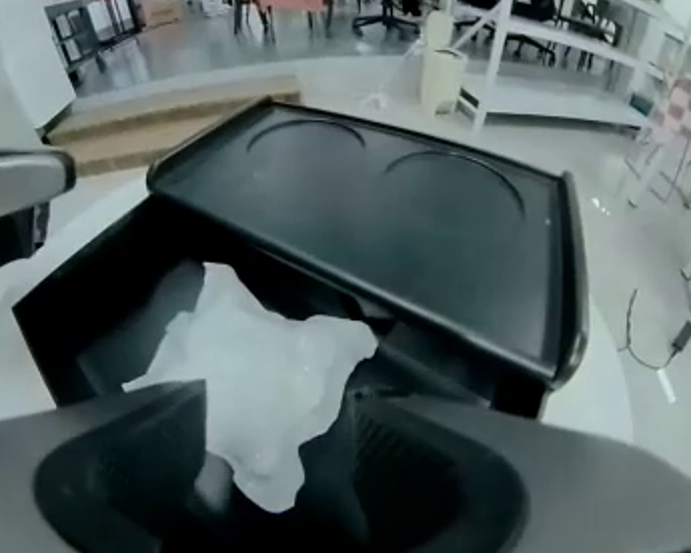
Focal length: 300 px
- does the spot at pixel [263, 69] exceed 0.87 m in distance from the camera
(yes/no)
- yes
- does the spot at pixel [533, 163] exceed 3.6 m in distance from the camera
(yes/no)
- no
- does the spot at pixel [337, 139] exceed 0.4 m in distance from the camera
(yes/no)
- no
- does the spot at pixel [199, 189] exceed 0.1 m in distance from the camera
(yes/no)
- yes
